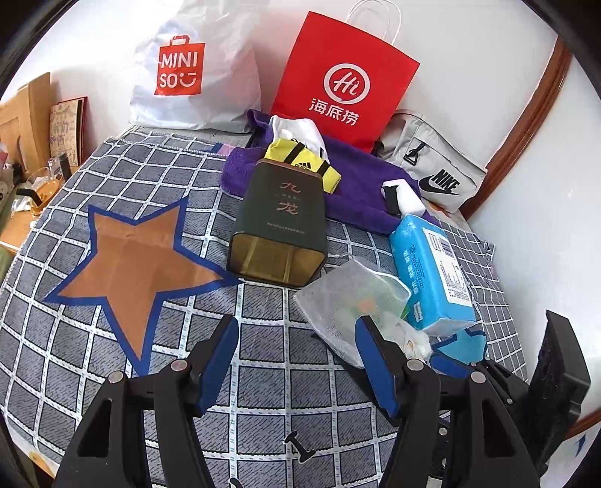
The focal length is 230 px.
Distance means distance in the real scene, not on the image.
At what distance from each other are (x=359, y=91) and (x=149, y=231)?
1.349 feet

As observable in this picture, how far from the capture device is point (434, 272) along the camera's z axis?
0.770 ft

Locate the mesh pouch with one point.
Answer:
[349, 297]

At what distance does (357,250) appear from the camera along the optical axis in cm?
29.2

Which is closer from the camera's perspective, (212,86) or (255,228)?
(255,228)

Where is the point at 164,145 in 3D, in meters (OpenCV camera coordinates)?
(-0.206, -0.181, 0.283)

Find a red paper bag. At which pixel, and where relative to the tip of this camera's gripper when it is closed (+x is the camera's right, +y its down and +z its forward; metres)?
(346, 79), offset (0.089, -0.362, 0.184)

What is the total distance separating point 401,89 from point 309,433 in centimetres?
53.3

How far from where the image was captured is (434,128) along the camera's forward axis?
0.385 meters

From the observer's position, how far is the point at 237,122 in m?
0.345

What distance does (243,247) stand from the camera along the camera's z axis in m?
0.183

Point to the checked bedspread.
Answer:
(94, 357)

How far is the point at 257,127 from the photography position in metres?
0.338

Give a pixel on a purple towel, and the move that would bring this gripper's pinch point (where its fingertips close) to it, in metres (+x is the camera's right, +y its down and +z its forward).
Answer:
[361, 180], offset (0.120, -0.185, 0.271)

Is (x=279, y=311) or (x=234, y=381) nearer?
(x=234, y=381)

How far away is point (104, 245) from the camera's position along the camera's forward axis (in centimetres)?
17.2

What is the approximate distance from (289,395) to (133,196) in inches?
10.65

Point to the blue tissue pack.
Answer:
(432,270)

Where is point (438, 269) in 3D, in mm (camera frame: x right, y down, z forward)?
(170, 11, 240)

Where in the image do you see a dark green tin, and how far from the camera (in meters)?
(278, 222), 0.185 meters

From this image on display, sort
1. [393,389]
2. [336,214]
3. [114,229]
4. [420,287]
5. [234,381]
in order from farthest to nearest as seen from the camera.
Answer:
[336,214]
[420,287]
[114,229]
[234,381]
[393,389]

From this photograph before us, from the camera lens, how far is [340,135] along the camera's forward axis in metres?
0.411

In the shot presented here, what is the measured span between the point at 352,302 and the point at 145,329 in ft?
0.607
